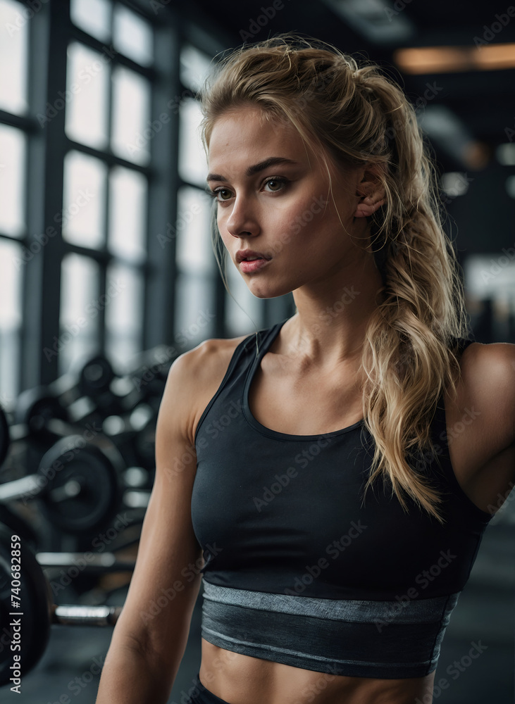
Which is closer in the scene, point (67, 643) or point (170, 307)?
point (67, 643)

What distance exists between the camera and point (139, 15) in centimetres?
514

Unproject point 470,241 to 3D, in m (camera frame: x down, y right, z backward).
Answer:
(-1.28, 2.46, -8.13)

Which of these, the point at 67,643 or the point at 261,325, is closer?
the point at 67,643

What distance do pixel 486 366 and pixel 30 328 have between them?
3.40m

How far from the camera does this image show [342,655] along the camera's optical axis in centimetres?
82

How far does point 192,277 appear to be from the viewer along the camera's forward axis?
6109 mm

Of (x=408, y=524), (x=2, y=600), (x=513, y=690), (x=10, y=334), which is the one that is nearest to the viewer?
(x=408, y=524)

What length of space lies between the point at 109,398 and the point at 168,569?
2589mm

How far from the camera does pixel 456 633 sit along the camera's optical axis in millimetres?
2988

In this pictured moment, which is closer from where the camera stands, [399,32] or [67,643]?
[67,643]

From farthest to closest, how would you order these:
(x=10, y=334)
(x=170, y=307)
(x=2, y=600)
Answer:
1. (x=170, y=307)
2. (x=10, y=334)
3. (x=2, y=600)

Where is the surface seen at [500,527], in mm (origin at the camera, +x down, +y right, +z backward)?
(1321, 1826, -5293)

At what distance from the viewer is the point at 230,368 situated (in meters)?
1.01

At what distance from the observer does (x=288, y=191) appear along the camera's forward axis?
0.86 meters

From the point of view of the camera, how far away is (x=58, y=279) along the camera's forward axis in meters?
3.98

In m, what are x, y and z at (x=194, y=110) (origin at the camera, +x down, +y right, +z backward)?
(-2.03, -0.53, -5.91)

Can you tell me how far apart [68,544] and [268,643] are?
9.95 ft

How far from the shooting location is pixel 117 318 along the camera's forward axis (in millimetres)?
4980

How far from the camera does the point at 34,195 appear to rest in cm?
382

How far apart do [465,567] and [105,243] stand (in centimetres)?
407

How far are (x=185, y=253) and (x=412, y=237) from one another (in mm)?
5012

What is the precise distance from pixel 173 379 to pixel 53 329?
123 inches
